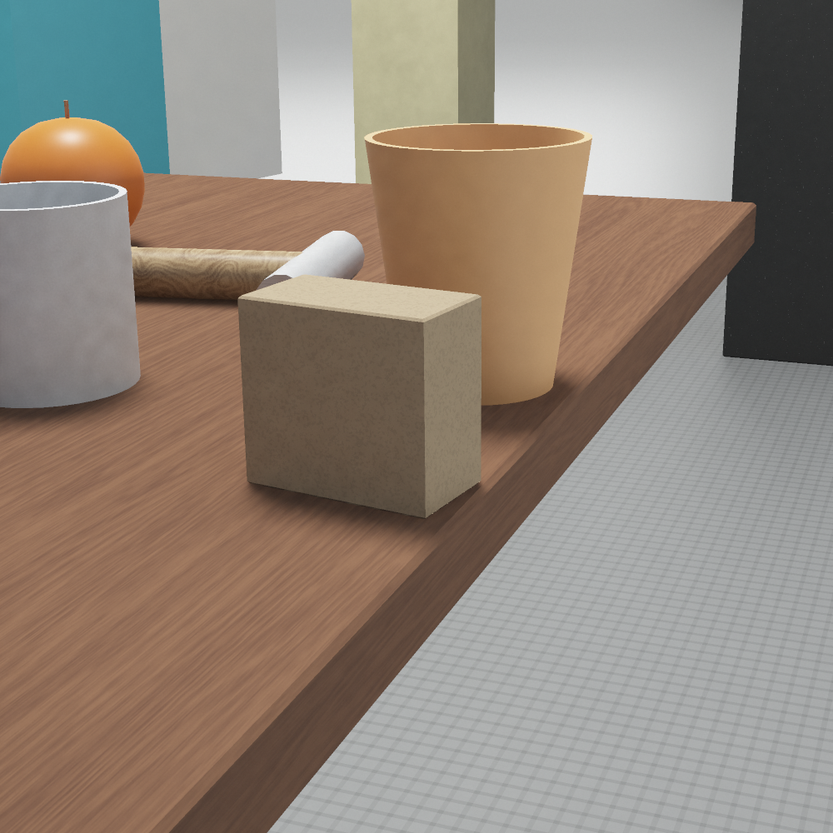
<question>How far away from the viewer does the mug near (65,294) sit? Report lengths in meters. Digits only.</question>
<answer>0.536</answer>
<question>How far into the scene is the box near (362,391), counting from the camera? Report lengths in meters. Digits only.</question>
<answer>0.431</answer>
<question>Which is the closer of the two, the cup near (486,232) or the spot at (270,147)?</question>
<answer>cup near (486,232)</answer>
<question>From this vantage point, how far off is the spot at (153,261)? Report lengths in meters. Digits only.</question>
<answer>0.704</answer>
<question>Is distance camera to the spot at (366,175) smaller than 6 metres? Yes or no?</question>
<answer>Yes.</answer>
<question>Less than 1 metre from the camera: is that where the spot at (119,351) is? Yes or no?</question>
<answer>Yes.</answer>
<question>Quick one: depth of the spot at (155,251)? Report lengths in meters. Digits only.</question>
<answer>0.708</answer>
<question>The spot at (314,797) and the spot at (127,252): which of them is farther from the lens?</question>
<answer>spot at (314,797)</answer>
